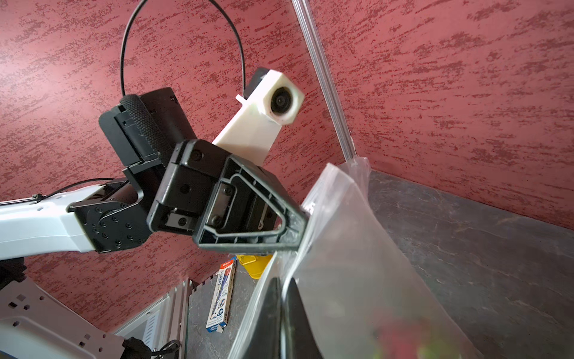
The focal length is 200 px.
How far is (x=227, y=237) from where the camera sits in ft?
0.429

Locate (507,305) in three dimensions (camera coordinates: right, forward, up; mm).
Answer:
(331, 296, -179)

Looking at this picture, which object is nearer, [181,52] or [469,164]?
[469,164]

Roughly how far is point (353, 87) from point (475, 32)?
1.041ft

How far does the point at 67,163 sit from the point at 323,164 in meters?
0.751

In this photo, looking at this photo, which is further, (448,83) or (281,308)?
(448,83)

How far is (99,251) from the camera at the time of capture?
0.699ft

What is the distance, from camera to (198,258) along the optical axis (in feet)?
2.268

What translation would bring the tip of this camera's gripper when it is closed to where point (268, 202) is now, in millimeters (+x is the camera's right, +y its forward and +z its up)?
(-10, 29, 35)

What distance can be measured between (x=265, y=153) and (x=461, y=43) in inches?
15.71

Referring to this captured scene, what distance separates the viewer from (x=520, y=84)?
0.995ft

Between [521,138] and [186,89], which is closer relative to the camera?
[521,138]

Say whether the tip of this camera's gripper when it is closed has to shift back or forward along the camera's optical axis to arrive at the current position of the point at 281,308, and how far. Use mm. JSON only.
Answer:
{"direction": "back", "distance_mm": 20}

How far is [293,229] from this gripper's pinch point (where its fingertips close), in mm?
28

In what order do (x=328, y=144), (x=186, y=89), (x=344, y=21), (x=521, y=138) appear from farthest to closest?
(x=328, y=144), (x=186, y=89), (x=344, y=21), (x=521, y=138)

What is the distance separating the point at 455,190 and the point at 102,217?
0.679 metres

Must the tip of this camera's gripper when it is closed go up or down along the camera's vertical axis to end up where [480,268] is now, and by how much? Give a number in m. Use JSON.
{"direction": "down", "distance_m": 0.098}

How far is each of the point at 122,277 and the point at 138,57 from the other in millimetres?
593

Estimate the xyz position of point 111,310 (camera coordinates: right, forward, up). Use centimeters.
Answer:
(-53.8, 62.8, -39.2)

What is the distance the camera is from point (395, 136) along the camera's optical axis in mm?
574

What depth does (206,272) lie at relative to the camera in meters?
0.713

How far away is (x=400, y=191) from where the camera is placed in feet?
1.886

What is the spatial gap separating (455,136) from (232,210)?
19.90 inches

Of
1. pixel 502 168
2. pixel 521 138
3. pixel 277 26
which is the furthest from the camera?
pixel 277 26

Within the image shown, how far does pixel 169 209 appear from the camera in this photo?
14.0cm

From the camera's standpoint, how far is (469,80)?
356 millimetres

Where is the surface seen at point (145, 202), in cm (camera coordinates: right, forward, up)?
(-14.1, 20.5, -2.6)
